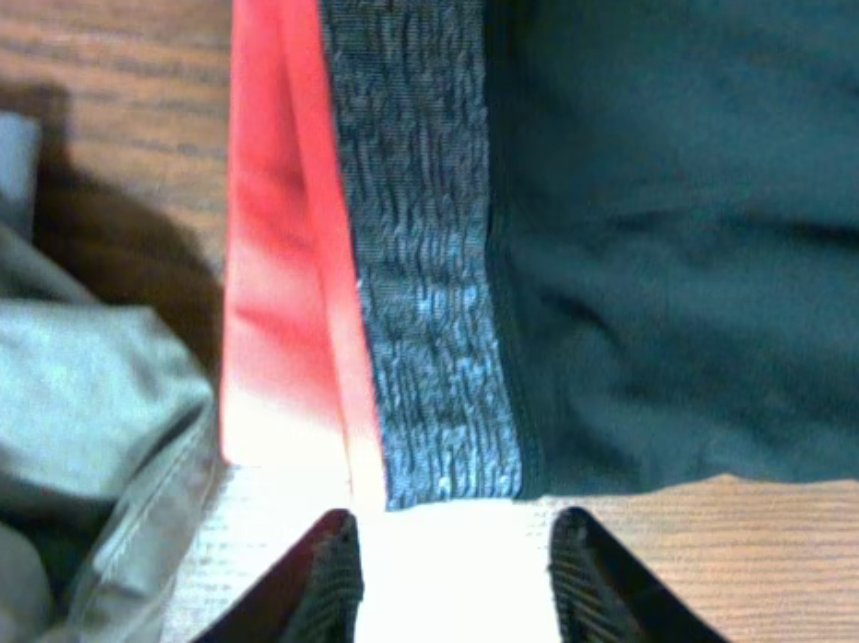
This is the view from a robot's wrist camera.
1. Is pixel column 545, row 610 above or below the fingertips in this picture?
below
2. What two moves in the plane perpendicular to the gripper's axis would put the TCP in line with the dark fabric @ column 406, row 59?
left: 1.1 centimeters, up: 6.7 centimeters
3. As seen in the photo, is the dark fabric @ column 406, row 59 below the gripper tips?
no
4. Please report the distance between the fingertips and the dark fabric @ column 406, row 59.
around 10.5 centimeters
